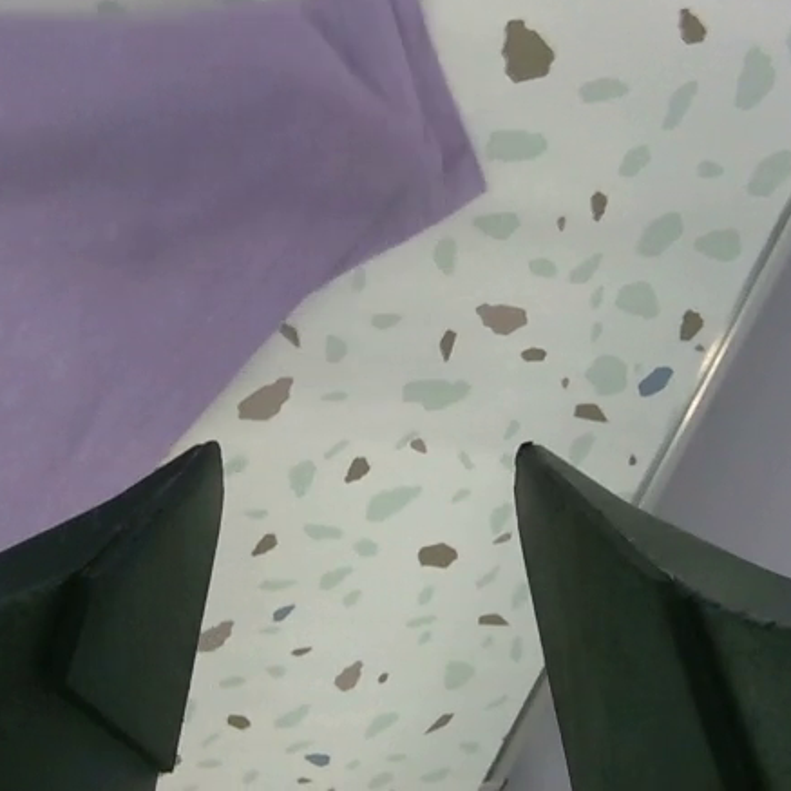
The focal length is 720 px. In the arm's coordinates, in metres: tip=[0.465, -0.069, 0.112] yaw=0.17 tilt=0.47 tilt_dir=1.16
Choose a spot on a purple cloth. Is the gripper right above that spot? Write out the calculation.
Purple cloth: pixel (51, 221)
Going straight down, the gripper lands at: (288, 287)
Gap right in the image ≈ -0.067 m
Gap up in the image ≈ 0.028 m
Image right, in the arm's axes = (cos(yaw), sin(yaw)) = (cos(0.17), sin(0.17)) = (0.986, 0.169)
Image up, in the arm's axes = (-sin(yaw), cos(yaw)) = (-0.169, 0.986)
Move = gap right × image right + gap up × image up = -0.067 × (0.986, 0.169) + 0.028 × (-0.169, 0.986) = (-0.071, 0.016) m
Target = tip + move = (0.465, -0.069) + (-0.071, 0.016) = (0.394, -0.053) m
Length of the move = √((-0.071)² + 0.016²) = 0.073 m
Lined up (within 0.02 m)? 0.073 ≥ 0.02, so no
